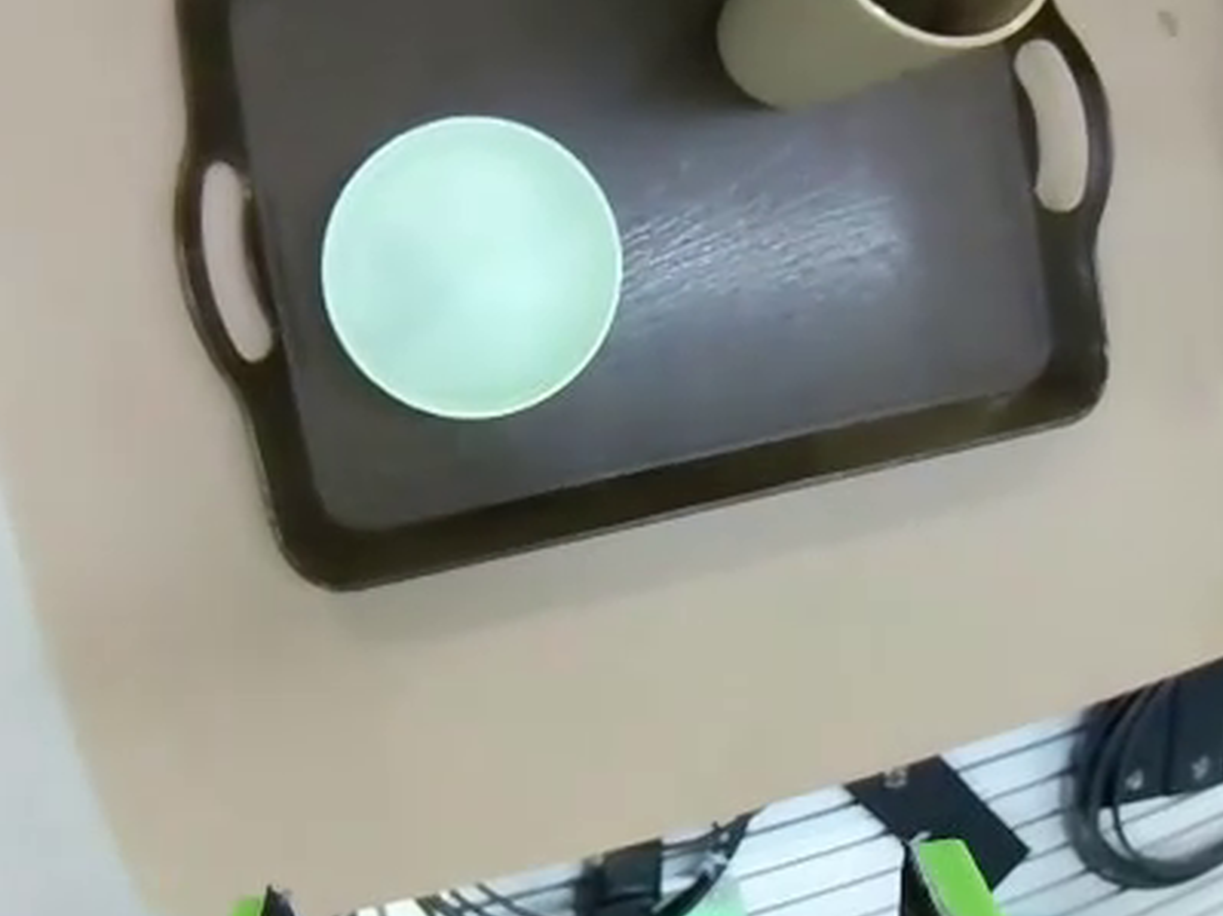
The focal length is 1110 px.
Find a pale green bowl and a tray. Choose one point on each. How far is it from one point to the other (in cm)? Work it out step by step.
Pale green bowl: at (473, 240), depth ≈ 44.4 cm
Tray: at (856, 292), depth ≈ 50.1 cm
Difference across the image ≈ 16.6 cm
Depth difference = 50.1 - 44.4 = 5.7 cm
Total distance = √(difference across the image² + depth difference²) = √(16.6² + 5.7²) = 17.6 cm
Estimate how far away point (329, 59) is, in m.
0.43
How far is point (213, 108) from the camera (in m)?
0.42
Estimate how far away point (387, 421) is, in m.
0.46
